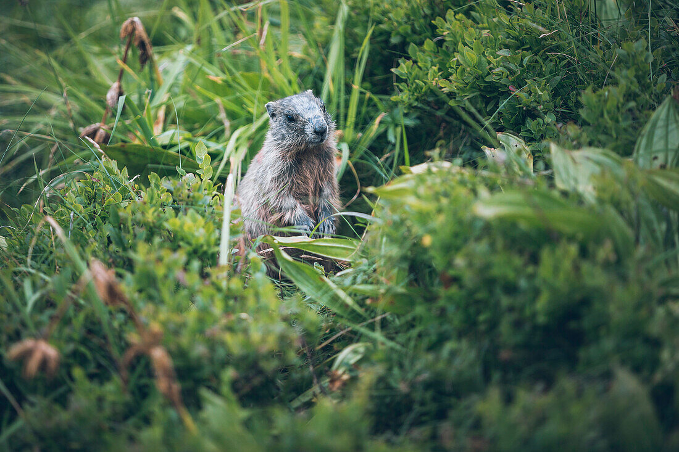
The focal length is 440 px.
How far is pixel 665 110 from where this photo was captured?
7.14ft

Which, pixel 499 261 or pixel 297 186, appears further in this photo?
pixel 297 186

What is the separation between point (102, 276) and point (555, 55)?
3015 mm

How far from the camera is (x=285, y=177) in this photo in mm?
3754

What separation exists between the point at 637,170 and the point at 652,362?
31.9 inches

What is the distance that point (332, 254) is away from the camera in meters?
2.86

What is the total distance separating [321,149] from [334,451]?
2772 mm

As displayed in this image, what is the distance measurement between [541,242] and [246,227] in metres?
2.64

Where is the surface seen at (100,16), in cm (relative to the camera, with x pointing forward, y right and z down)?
(612, -333, -293)

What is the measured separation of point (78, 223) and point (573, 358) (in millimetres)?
2661

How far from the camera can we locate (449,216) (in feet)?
5.83

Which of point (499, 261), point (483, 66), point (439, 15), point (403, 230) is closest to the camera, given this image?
point (499, 261)

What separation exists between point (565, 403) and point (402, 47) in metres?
3.41

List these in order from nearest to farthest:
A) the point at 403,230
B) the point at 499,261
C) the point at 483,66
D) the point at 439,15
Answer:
the point at 499,261, the point at 403,230, the point at 483,66, the point at 439,15

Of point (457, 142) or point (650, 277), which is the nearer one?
point (650, 277)

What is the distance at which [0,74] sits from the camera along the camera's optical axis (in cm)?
481

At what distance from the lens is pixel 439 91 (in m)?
3.32

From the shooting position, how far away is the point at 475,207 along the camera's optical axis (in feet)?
5.57

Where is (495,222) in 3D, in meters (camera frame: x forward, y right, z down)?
(1.76, 0.63, -0.01)

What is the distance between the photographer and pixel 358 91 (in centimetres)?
398

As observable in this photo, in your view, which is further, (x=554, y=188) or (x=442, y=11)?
(x=442, y=11)

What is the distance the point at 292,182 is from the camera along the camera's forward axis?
12.4 feet

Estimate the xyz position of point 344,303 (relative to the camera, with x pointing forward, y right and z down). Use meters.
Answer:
(2.35, 0.03, 0.41)
